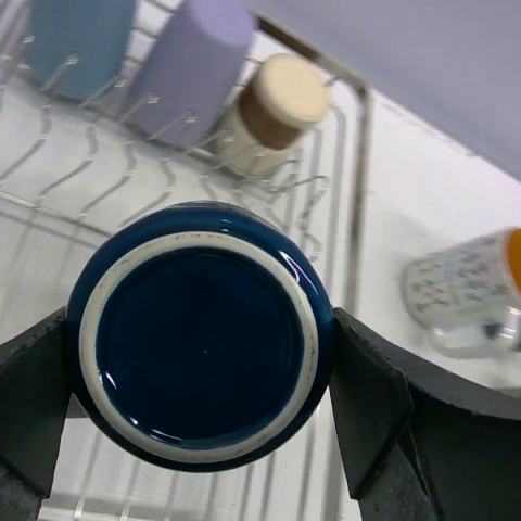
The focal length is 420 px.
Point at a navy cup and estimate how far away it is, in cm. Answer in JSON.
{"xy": [200, 363], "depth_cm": 12.3}
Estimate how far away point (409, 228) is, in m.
0.515
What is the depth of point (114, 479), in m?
0.298
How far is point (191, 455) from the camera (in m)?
0.123
